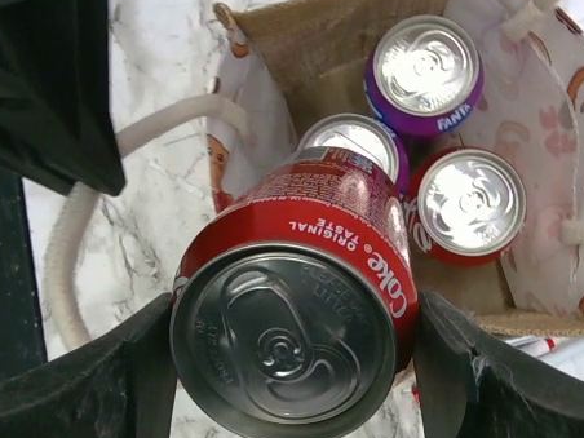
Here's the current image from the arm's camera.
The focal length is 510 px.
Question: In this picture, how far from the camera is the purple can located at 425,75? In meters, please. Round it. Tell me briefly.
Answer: Around 0.26 metres.

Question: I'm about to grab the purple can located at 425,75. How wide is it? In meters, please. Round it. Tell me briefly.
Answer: Maybe 0.06 metres.

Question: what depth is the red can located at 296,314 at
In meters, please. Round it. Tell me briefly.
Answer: It's roughly 0.12 metres from the lens.

